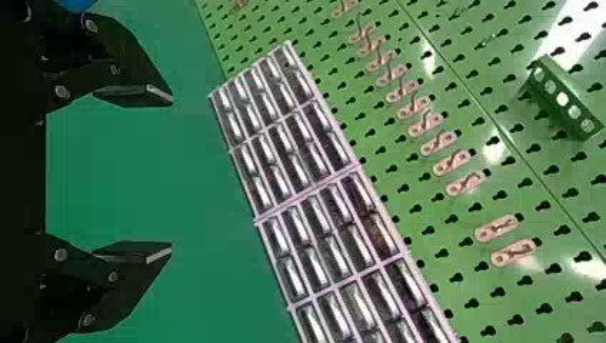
I'd like the distance from the camera to the green pegboard located at x=429, y=207. About 62.8 centimeters.
From where this photo was taken, how far away is the surface at x=230, y=212? About 53.5 centimeters.
So how far away from us is the point located at x=177, y=177 in this picture? About 46.0 centimeters.
How do the surface at x=235, y=29 and the surface at x=240, y=110 compare, which is closer to the camera? The surface at x=240, y=110.
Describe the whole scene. A black two-fingered gripper reaches in from the left over a plain green surface. A long tray divided into many small compartments, with shiny contents, runs diagonally through the middle. To its right are green perforated panels with a row of pinkish hooks and a green holder with round openings.
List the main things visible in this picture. Black gripper jaws, green perforated panels, pinkish hooks, a compartmented tray, a green slotted holder
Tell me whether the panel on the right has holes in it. Yes, the panel is covered in rows of dark holes.
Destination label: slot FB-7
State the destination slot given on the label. Slot FB-7
